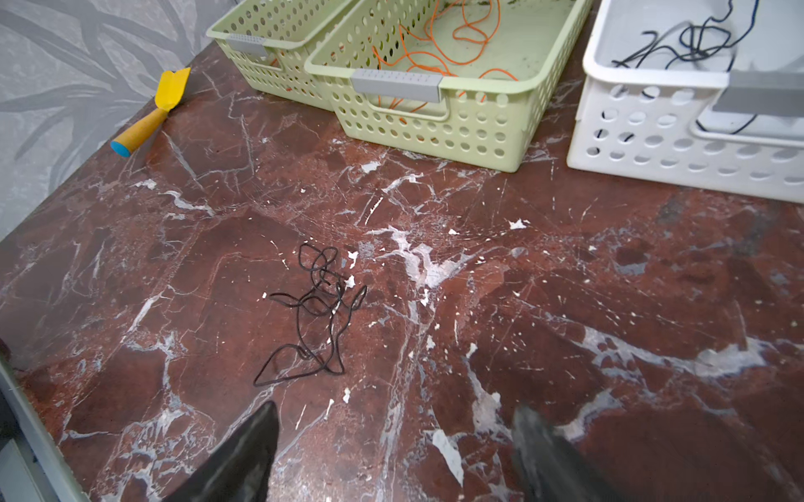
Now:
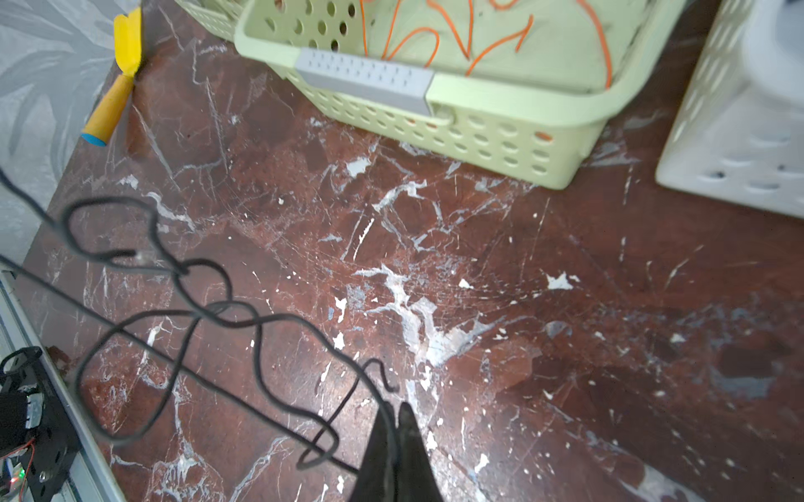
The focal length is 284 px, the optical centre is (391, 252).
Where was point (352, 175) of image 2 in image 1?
[365, 171]
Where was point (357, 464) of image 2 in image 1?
[364, 375]
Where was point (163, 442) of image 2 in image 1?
[142, 402]
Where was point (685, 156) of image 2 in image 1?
[577, 141]
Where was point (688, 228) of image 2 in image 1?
[588, 190]
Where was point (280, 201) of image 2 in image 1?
[302, 190]
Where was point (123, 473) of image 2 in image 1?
[77, 448]
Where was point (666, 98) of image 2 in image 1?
[567, 129]
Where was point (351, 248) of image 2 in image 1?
[363, 217]
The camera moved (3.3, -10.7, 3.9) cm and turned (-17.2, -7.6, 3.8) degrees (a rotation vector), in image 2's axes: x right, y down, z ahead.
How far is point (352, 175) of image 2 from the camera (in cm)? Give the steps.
Match in image 1: (365, 171)
Lens distortion: small
With the camera's turn undone = (365, 171) rotated by (17.2, 7.6, -3.8) degrees = (393, 68)
Disparity in y = 68 - 175 = -107 px
Pixels from centre = 68 - 252 = -184 px
Depth = (focal length × move down - pixels from centre × move ahead) / disparity = (284 × (-10.7) - (-184) × 3.9) / (-107) = (-3038.8 - (-717.6)) / (-107) = -2321.2 / (-107) = 21.7 cm
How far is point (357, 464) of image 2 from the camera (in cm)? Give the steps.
Match in image 1: (364, 375)
Lens distortion: small, but non-square pixels can throw off triangulation
Depth ≈ 17.8 cm
